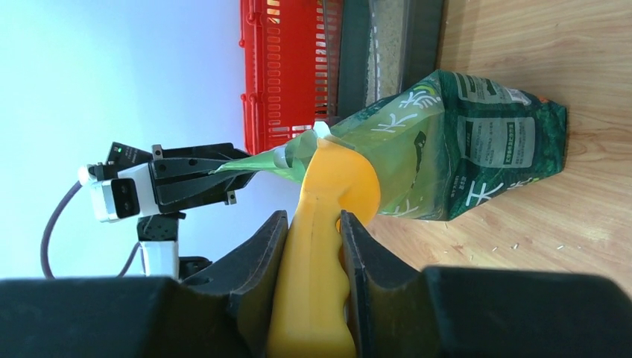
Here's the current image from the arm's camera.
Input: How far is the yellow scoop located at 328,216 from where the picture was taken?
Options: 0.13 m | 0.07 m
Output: 0.13 m
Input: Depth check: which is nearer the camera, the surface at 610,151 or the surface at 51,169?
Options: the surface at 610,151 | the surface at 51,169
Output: the surface at 610,151
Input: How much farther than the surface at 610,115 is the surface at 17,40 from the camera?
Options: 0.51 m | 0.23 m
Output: 0.51 m
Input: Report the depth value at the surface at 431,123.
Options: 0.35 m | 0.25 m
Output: 0.25 m
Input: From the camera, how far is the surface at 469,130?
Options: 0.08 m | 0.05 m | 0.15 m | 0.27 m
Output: 0.27 m
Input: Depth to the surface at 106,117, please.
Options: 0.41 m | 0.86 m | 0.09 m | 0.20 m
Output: 0.86 m
